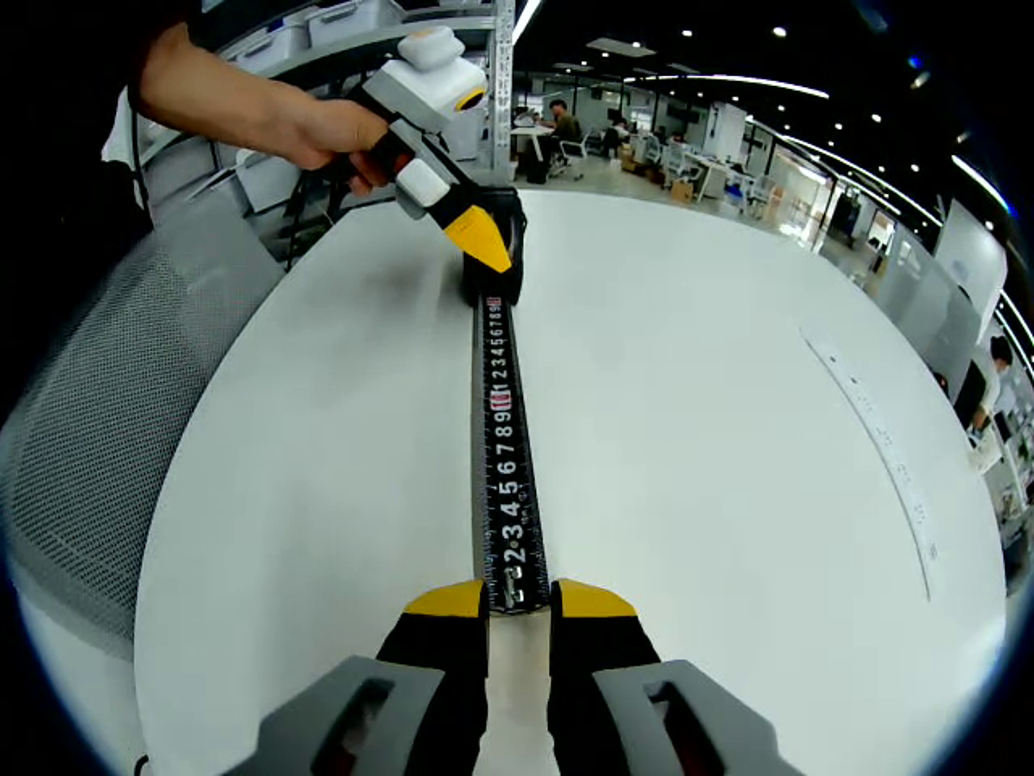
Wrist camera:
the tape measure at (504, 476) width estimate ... 1.0 inches
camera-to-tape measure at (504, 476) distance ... 5.5 inches
